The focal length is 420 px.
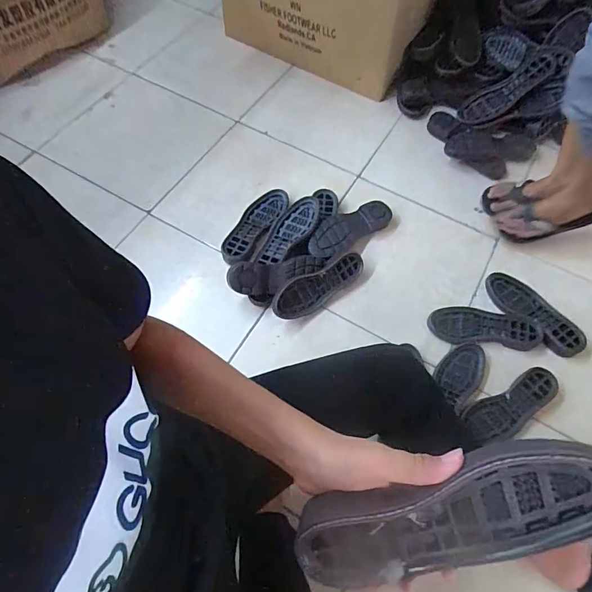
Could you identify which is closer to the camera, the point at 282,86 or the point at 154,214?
the point at 154,214

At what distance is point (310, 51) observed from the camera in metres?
1.325

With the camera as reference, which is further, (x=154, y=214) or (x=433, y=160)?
(x=433, y=160)

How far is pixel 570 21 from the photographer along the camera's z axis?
3.602 ft

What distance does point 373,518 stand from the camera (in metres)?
0.316

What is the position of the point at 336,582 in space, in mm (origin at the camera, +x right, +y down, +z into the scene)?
(32, 228, 338)

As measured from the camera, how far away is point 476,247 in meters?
1.073

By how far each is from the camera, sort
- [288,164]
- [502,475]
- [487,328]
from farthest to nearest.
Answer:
[288,164]
[487,328]
[502,475]

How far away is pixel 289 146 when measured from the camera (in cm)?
123.8

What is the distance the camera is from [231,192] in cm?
114.9

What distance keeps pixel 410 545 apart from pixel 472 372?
63.8 centimetres

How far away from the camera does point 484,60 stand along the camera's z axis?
1214mm

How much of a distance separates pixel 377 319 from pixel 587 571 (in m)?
0.573

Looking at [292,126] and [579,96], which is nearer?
[579,96]

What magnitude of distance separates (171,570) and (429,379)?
0.445 meters

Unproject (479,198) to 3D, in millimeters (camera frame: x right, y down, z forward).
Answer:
(493, -262, 1139)

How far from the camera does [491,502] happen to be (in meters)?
0.314

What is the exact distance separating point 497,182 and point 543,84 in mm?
288

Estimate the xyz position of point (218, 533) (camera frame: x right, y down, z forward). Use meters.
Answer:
(-0.095, 0.289, 0.516)

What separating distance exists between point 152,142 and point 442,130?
0.905 metres

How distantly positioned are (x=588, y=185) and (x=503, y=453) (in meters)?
0.885

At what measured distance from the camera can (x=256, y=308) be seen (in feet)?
3.177

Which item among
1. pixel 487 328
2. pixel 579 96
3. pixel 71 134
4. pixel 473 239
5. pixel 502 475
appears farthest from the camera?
pixel 71 134
